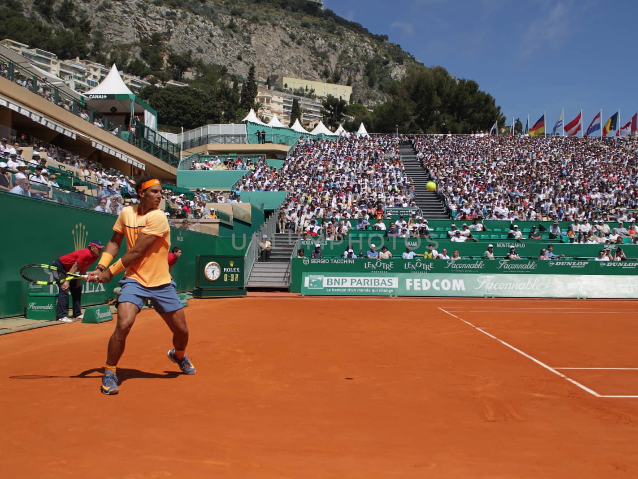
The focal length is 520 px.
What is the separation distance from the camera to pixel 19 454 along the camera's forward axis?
3.82 meters

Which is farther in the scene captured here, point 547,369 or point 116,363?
point 547,369

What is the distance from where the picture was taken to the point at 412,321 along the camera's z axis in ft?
42.3

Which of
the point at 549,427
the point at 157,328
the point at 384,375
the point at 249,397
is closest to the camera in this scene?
the point at 549,427

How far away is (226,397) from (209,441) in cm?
136

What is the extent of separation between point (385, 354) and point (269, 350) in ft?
6.08

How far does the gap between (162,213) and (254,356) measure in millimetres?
3035

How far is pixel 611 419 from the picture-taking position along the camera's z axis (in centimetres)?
480

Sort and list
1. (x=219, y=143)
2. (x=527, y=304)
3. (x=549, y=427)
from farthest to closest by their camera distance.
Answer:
1. (x=219, y=143)
2. (x=527, y=304)
3. (x=549, y=427)

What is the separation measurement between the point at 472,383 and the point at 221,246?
769 inches

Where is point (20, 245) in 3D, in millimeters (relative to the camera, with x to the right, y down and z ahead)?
(-6573, 138, 11720)

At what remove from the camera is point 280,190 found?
33.7m

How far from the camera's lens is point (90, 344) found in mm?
8813

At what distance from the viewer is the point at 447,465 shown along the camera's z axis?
367cm

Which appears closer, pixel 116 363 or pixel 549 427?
pixel 549 427

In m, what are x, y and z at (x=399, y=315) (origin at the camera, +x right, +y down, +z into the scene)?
(2.21, 2.09, 14.28)

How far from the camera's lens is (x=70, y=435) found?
4205 mm

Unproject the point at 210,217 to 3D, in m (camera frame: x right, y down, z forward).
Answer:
(-5.13, -1.06, 24.81)

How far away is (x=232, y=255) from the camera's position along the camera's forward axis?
21.1 meters

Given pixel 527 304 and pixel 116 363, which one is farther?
pixel 527 304

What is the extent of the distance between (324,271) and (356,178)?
1347 cm

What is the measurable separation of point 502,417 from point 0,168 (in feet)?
37.9

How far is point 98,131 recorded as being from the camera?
29748 millimetres
